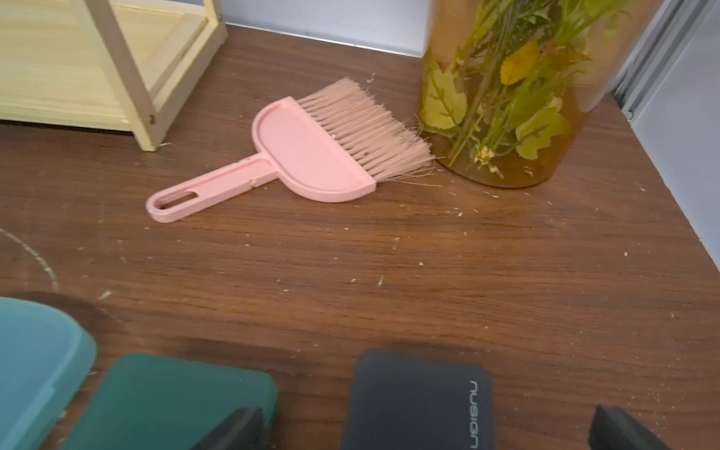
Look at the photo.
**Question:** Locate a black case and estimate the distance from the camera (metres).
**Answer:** (x=417, y=446), 0.156m

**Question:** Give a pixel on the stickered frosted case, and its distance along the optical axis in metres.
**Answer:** I can't spot any stickered frosted case.

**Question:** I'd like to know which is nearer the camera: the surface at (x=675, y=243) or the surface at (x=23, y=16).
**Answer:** The surface at (x=675, y=243)

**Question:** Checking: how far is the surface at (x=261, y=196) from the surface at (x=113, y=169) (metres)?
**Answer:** Around 0.105m

